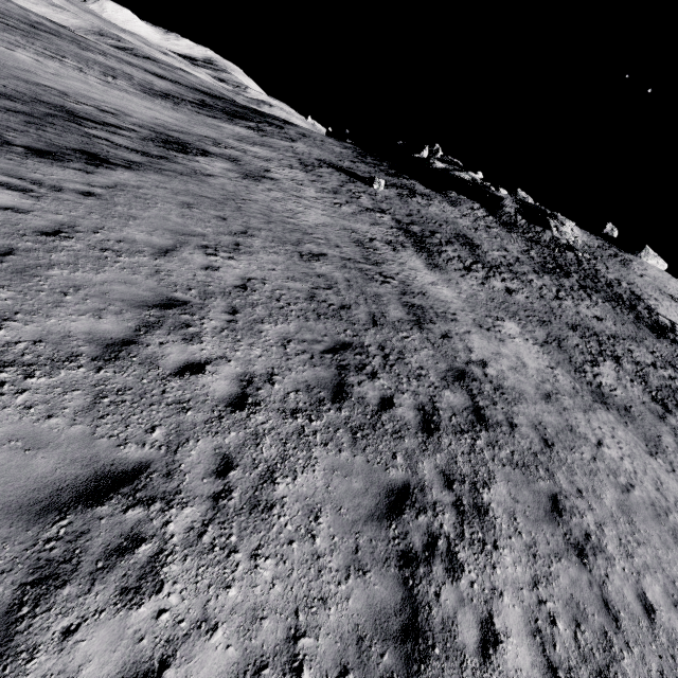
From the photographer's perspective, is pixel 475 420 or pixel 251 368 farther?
pixel 475 420

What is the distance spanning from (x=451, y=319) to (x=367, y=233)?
8.89 meters

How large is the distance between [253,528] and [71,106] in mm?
21147

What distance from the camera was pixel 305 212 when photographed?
18641 mm

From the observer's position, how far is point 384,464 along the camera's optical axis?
6.11 meters

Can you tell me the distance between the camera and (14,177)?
8.42 m

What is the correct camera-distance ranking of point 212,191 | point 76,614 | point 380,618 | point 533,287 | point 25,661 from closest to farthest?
point 25,661
point 76,614
point 380,618
point 212,191
point 533,287

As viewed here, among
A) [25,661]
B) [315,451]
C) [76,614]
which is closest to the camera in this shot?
[25,661]

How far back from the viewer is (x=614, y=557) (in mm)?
6777

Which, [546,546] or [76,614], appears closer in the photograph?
[76,614]

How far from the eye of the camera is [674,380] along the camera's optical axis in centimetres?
2014

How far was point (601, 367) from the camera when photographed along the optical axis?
58.2 ft

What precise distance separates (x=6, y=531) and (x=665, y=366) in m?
30.3

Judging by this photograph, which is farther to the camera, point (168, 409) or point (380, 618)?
point (168, 409)

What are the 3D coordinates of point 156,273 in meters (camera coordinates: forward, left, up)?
(7.82, 4.22, 1.50)

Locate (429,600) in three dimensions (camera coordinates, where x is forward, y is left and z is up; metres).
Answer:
(4.48, -1.20, -3.45)

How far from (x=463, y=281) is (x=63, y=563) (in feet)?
69.2

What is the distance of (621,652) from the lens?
17.0 ft

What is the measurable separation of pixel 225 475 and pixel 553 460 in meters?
8.23

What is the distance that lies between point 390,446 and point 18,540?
206 inches

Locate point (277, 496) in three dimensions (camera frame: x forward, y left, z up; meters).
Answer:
(4.72, 0.86, -2.19)

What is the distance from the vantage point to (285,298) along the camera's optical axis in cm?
965

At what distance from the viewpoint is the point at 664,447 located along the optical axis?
13.1 m
